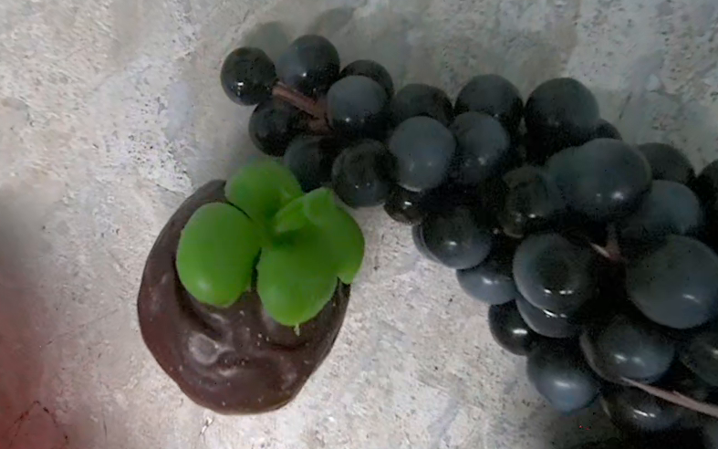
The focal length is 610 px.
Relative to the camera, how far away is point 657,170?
0.566 feet

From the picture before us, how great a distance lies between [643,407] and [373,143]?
9.0cm

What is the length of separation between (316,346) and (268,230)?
0.105ft

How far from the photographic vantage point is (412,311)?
207mm

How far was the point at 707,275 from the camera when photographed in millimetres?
145

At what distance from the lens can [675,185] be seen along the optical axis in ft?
0.536

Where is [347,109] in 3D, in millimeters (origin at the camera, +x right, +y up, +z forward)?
(-4, 31, 172)

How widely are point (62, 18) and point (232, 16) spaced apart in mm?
65

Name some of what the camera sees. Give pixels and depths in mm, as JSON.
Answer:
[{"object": "mangosteen", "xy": [229, 349], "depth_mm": 153}]

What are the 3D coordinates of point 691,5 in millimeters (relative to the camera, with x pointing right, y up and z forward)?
(96, 63, 202)

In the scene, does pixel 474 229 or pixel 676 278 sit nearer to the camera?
pixel 676 278

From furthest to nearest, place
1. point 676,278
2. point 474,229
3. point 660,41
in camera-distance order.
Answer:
1. point 660,41
2. point 474,229
3. point 676,278

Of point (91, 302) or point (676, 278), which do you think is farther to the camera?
point (91, 302)

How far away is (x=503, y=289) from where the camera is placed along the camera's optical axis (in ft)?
0.593

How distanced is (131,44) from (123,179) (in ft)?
0.151

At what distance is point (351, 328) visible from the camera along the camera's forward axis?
0.208 meters

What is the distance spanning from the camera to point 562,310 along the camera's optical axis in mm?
158

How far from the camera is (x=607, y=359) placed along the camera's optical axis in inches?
6.22
